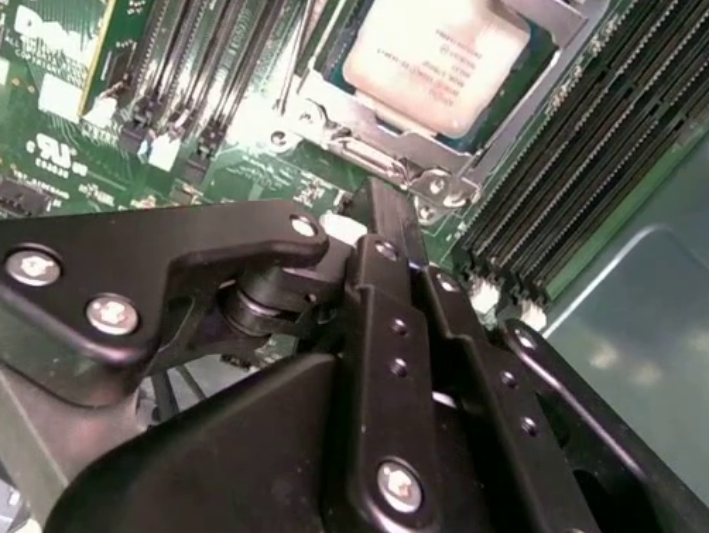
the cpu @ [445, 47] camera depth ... 0.158 meters.
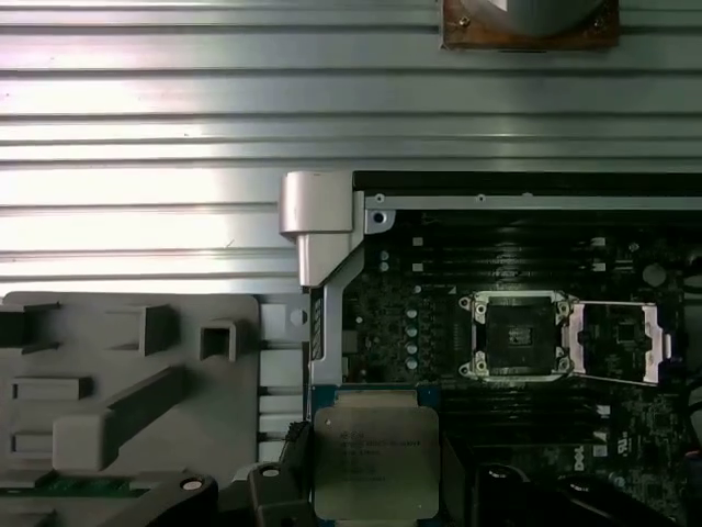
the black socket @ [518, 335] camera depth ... 0.360 meters.
